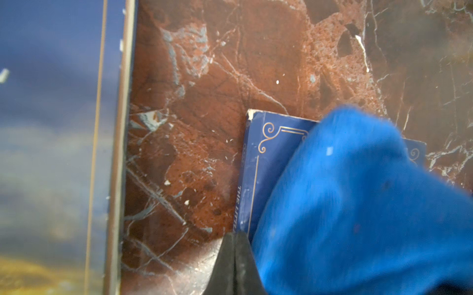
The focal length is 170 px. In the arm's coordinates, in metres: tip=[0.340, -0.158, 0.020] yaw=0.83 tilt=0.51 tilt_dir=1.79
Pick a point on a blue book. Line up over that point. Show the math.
Blue book: pixel (275, 132)
Spot straight below the gripper: (230, 229)
Gap right in the picture ≈ 0.024 m
Gap up in the picture ≈ 0.058 m
Picture right, in the arm's axes = (cos(yaw), sin(yaw)) = (cos(0.83), sin(0.83)) = (0.675, 0.738)
Picture up, in the arm's axes = (-sin(yaw), cos(yaw)) = (-0.738, 0.675)
Move = gap right * picture right + gap up * picture up = 0.024 * (0.675, 0.738) + 0.058 * (-0.738, 0.675) = (-0.027, 0.057) m
Goal = tip + move = (0.340, -0.158) + (-0.027, 0.057) = (0.313, -0.101) m
Distance to move = sqrt((-0.027)^2 + 0.057^2) = 0.063 m
Lined up to begin with (within 0.02 m)? 0.063 >= 0.02, so no
